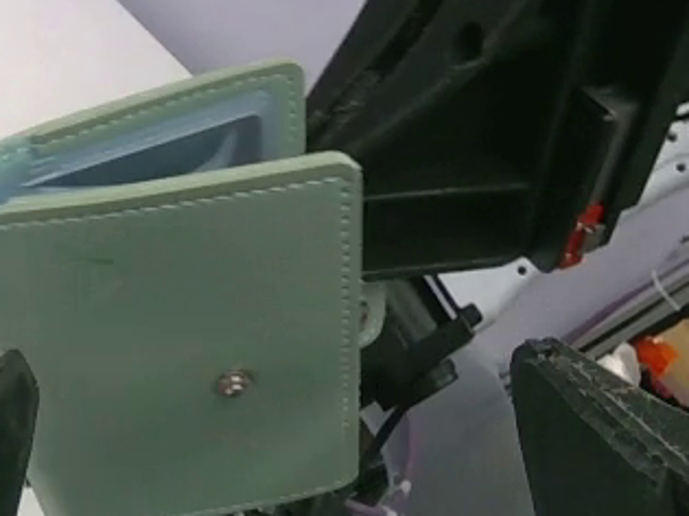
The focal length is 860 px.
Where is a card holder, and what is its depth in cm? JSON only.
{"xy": [154, 241], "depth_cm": 14.1}
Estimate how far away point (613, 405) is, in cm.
10.7
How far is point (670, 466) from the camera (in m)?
0.087
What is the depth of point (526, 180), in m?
0.205
